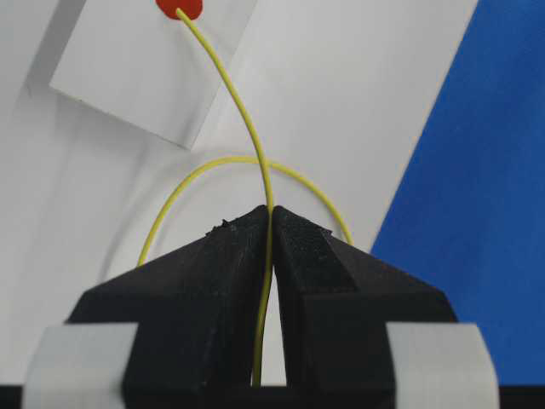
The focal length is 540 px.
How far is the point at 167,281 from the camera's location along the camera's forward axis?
8.4 cm

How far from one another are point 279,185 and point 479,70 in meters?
0.108

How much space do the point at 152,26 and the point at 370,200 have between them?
0.112 meters

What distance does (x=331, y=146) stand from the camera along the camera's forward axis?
0.226 metres

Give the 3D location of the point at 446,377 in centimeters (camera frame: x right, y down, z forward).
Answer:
(2.2, 2.1, 6.3)

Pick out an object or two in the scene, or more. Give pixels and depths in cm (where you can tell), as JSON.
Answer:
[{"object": "solder", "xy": [251, 125]}, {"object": "white board", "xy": [358, 95], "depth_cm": 22.7}]

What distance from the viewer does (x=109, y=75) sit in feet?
0.630

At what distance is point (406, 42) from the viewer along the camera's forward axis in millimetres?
229

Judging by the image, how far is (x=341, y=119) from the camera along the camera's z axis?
0.226 m

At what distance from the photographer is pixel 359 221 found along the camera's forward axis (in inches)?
9.10

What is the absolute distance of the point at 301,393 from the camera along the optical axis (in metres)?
0.073

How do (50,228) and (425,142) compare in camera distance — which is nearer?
(50,228)

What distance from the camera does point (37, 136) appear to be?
0.668 ft

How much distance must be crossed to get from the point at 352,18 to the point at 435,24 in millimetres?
37

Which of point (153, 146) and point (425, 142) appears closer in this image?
point (153, 146)

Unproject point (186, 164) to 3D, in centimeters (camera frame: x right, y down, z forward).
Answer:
(-3.0, -1.4, 21.4)

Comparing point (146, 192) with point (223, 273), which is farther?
point (146, 192)

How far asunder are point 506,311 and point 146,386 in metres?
0.232
